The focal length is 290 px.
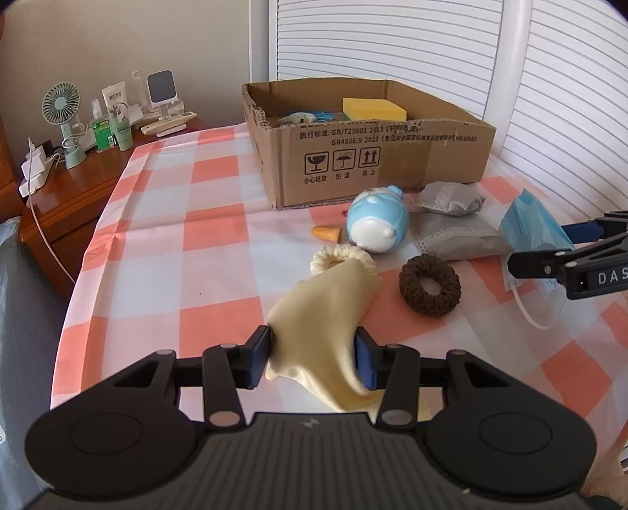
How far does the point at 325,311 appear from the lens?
136mm

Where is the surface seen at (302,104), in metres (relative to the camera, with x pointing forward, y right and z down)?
(0.405, -0.013, -0.242)

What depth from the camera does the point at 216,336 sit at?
0.164 meters

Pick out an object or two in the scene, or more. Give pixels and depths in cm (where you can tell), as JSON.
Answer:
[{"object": "cream scrunchie", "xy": [342, 256]}, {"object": "yellow sponge", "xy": [373, 107], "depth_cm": 34.1}, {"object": "brown scrunchie", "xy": [430, 284], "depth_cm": 18.6}, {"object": "small fan", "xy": [63, 113]}, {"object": "open cardboard box", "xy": [393, 156], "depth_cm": 24.0}, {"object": "blue-and-white plush toy", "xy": [379, 219], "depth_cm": 18.8}]

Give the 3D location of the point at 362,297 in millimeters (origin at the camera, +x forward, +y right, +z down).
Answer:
(149, 27, 18)

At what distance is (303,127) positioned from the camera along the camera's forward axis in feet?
0.649

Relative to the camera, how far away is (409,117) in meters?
0.396

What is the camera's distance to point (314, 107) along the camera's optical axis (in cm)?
41.2

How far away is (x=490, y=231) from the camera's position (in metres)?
0.211

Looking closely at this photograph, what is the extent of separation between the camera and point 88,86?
519mm

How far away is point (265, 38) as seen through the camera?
0.755 meters

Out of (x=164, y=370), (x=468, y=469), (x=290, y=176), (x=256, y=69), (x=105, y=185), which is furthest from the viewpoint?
(x=256, y=69)

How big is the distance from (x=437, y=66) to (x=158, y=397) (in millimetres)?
638

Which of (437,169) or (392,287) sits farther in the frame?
(437,169)

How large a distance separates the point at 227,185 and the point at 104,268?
0.480 ft

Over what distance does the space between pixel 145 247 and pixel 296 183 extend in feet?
0.441

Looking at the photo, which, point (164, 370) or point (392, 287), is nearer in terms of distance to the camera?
point (164, 370)

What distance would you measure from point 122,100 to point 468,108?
0.689m
